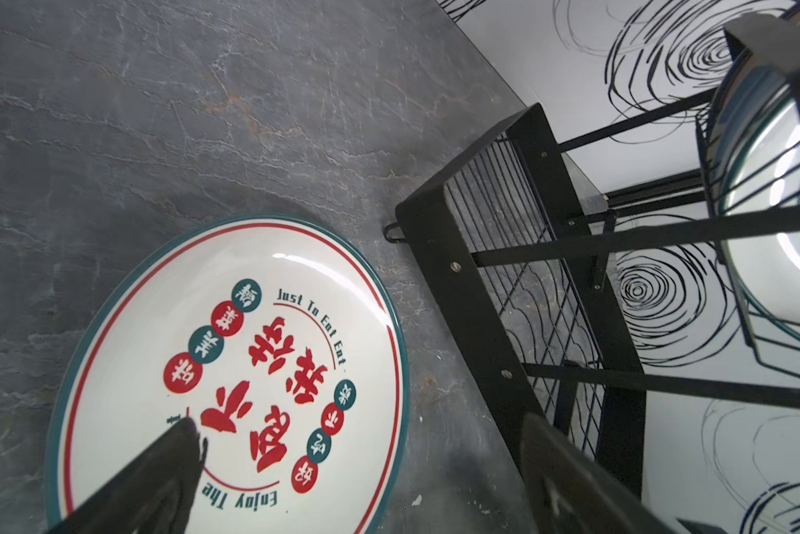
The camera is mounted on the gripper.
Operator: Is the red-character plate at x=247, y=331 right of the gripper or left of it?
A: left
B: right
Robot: A: left
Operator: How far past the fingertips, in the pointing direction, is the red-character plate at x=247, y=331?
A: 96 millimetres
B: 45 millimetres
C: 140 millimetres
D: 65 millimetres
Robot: A: 96 millimetres
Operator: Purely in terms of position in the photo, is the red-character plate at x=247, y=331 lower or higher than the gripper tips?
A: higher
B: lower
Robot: A: higher
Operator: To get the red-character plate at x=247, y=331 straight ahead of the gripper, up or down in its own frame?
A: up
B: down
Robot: B: down
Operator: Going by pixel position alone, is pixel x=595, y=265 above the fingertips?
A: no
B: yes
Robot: B: yes
